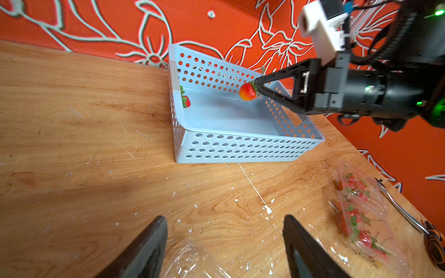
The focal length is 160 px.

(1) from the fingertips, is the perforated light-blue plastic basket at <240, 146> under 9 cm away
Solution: no
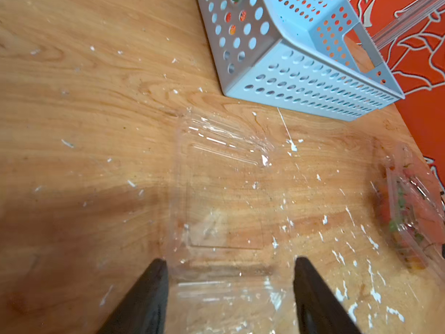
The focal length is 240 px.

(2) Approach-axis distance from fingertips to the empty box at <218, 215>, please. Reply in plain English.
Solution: 6.5 cm more.
